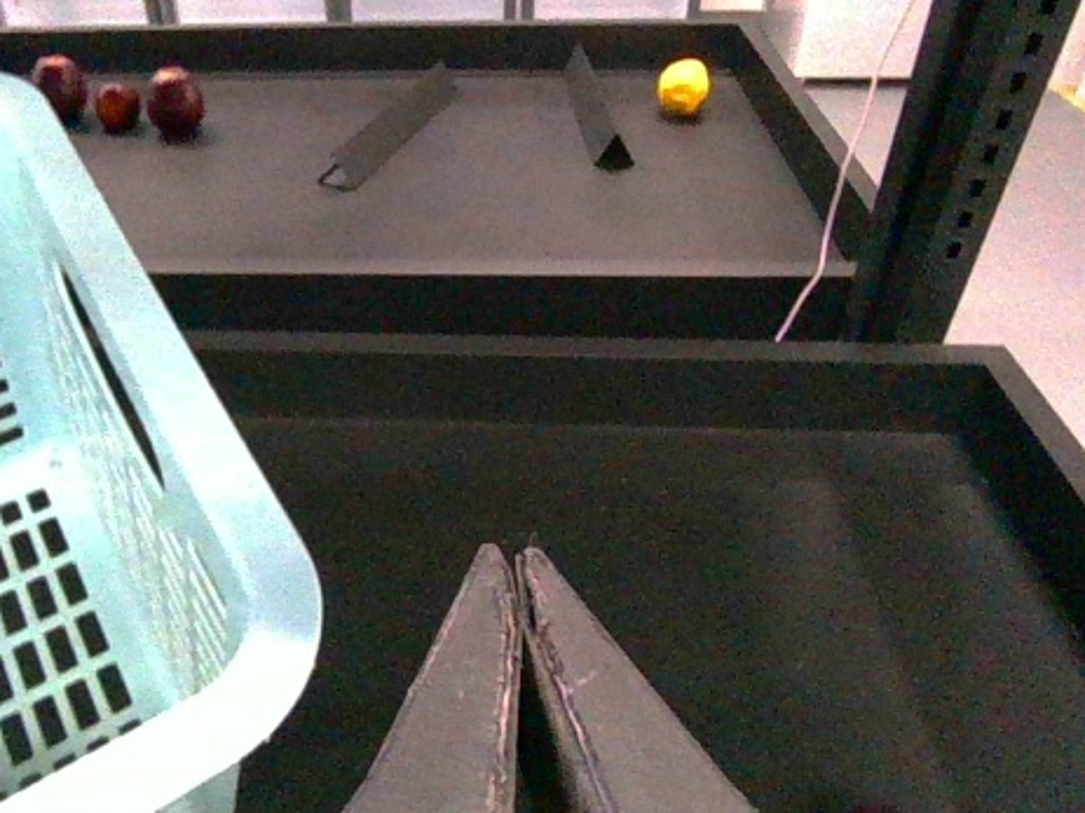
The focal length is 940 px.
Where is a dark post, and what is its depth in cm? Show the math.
Location: (961, 80)
Opposite edges: (926, 35), (1043, 83)
Size in pixels = √((1043 − 926)² + (83 − 35)²) = 126 px
Actual size ≈ 8.3 cm
Distance = focal length × actual size / size in pixels = 940 × 8.3 / 126 = 61.9 cm
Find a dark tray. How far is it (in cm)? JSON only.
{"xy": [739, 575], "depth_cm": 63.4}
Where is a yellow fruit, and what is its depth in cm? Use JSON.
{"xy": [685, 85], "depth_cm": 124.9}
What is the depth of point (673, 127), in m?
1.240
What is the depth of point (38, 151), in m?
0.325
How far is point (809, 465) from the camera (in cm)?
71.9
